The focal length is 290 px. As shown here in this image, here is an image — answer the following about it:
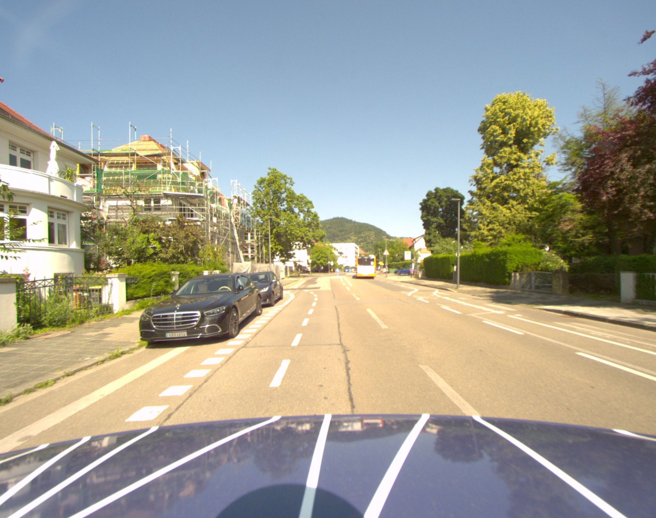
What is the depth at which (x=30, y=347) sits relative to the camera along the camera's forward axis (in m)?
6.29

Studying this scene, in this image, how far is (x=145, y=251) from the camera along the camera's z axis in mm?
19496

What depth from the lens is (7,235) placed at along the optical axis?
669 centimetres

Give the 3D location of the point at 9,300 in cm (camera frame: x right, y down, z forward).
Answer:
(-725, 96, 655)

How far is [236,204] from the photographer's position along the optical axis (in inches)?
1576

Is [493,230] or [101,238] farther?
[493,230]

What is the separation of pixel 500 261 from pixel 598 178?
932cm

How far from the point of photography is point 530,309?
11272mm

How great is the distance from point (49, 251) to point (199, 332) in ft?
40.6

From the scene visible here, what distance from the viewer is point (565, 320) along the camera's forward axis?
362 inches

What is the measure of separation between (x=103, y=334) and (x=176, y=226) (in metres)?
14.3

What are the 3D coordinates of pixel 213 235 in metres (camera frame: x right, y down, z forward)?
(-10.92, -2.20, 27.85)

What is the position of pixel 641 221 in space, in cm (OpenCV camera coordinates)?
(897, -107, 828)

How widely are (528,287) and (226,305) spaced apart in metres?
17.3

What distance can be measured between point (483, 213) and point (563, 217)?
10.7m

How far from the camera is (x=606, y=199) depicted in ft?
27.8

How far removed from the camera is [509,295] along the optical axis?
15444 millimetres

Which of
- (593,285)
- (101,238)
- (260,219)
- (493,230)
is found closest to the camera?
(593,285)

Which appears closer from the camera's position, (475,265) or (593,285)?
(593,285)

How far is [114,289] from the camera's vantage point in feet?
32.3

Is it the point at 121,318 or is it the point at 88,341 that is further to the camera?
the point at 121,318

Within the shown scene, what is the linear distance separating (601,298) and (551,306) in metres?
3.20

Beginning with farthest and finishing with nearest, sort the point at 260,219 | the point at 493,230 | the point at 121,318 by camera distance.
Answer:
1. the point at 260,219
2. the point at 493,230
3. the point at 121,318
